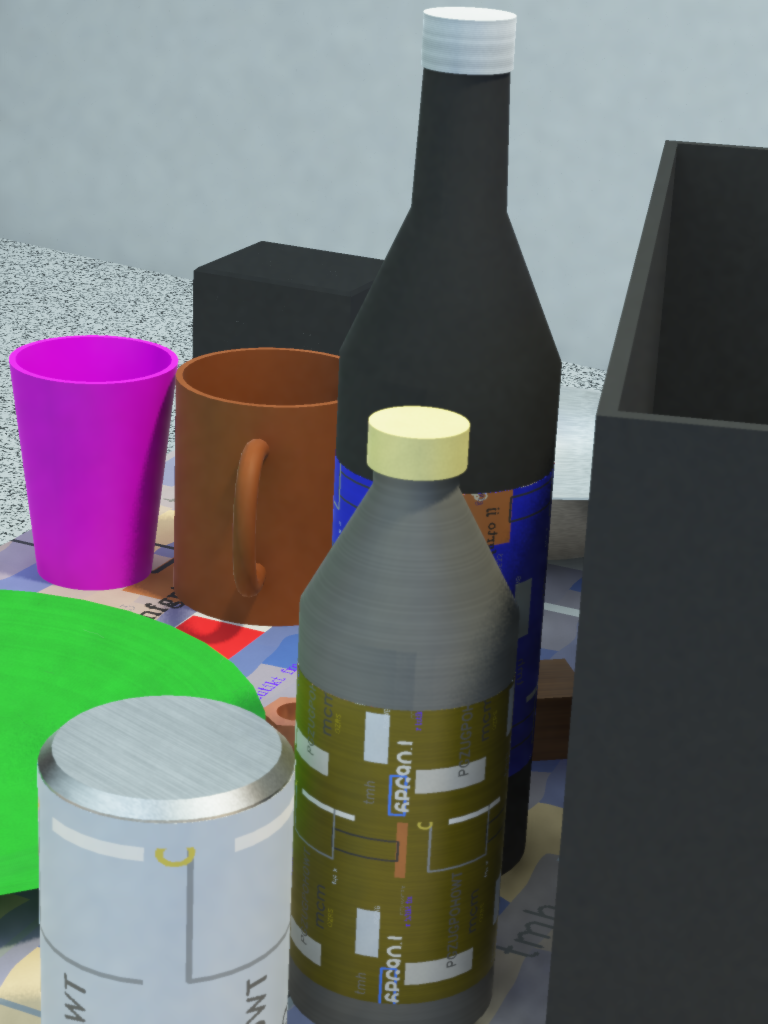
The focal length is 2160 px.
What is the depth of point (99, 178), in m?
3.986
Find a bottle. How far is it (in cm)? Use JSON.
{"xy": [402, 745], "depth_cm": 63.9}
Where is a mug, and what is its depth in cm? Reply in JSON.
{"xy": [253, 480], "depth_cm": 92.0}
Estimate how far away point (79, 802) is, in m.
0.594
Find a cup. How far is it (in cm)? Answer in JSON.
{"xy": [93, 454], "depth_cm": 97.3}
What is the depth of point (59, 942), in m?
0.617
